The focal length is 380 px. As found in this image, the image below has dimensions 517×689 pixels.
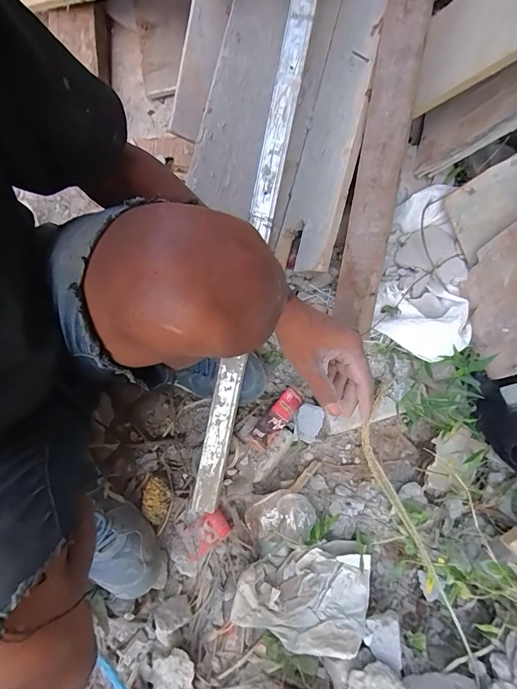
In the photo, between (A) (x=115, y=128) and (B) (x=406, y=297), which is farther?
(B) (x=406, y=297)

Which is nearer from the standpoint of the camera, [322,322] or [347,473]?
[322,322]

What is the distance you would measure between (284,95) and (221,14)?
248 mm

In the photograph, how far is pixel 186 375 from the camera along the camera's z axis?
0.57 meters

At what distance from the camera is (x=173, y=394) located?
0.63 m

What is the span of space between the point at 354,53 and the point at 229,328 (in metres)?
0.58

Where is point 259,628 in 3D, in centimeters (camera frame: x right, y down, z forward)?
(0.1, 37.8, 50.1)

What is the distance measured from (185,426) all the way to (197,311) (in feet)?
1.48

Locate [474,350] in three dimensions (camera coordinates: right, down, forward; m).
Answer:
(0.322, 0.009, 0.559)

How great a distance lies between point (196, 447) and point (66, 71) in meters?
0.50

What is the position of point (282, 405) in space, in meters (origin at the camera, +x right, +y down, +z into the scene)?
(0.037, 0.093, 0.574)

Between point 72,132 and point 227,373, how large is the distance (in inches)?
13.04

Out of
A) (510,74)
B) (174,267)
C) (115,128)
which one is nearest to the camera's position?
(174,267)

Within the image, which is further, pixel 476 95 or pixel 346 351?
pixel 476 95

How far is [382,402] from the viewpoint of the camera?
0.55 metres

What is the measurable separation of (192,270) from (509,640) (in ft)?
1.85

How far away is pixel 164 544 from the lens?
0.57m

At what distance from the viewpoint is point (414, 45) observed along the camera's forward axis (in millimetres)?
473

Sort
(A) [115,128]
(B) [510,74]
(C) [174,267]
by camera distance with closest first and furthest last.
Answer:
(C) [174,267]
(A) [115,128]
(B) [510,74]

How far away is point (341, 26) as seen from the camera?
624mm

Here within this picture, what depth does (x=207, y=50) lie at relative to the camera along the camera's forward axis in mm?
622

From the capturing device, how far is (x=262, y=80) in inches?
23.55

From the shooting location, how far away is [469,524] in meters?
0.53
